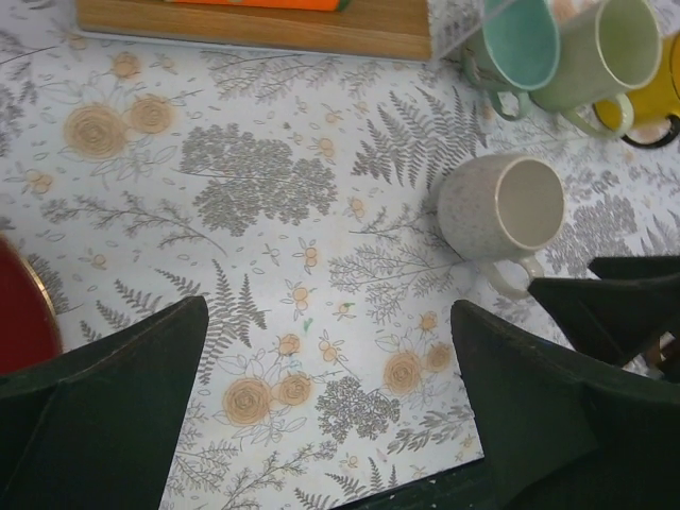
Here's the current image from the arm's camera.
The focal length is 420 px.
Camera's-eye view: which sideways move, left or right, would carry the gripper clear of the mug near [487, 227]?
Answer: Left.
Is the mug closest to the right or left edge of the photo?
Answer: Right.
Measuring distance in pixels from the image's bottom edge, which of the mug or the teal cup is closer?
Answer: The mug.
